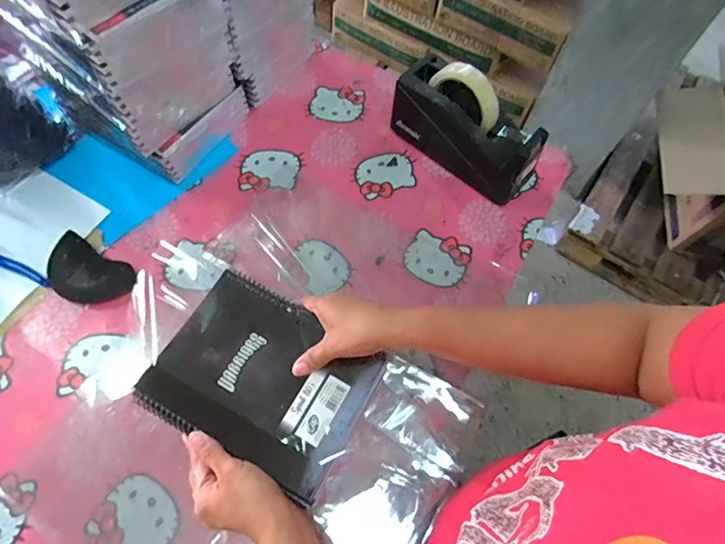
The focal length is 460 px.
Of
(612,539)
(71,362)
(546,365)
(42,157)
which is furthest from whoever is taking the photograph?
(42,157)

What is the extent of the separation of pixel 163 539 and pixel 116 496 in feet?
0.21

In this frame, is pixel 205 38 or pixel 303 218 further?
pixel 303 218

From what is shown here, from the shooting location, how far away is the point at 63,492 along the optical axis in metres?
0.45

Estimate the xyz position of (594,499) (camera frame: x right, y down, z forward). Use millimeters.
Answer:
(127, 124, 251)

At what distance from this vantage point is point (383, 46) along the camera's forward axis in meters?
1.70

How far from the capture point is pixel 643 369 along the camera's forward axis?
0.36 metres

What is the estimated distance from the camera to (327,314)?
0.44 metres

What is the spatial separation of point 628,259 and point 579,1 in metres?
0.74

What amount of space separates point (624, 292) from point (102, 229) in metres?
1.49

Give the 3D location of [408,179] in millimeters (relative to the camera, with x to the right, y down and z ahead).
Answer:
(63, -128, 636)

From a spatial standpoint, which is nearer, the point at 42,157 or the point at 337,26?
the point at 42,157

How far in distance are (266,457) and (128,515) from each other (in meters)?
0.16

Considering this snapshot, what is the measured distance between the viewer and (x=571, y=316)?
0.37 m

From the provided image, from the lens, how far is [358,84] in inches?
28.13

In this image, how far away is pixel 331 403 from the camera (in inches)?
17.42

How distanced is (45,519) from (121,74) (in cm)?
43.8

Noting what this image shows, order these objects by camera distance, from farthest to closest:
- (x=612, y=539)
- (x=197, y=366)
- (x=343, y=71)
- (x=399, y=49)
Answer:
(x=399, y=49), (x=343, y=71), (x=197, y=366), (x=612, y=539)

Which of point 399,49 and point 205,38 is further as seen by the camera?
point 399,49

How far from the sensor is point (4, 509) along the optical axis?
44.7 centimetres

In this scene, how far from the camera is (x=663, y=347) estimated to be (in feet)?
1.13

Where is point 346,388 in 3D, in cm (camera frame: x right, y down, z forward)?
(-1.6, 11.4, 45.0)

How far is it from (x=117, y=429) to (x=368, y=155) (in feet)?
1.49
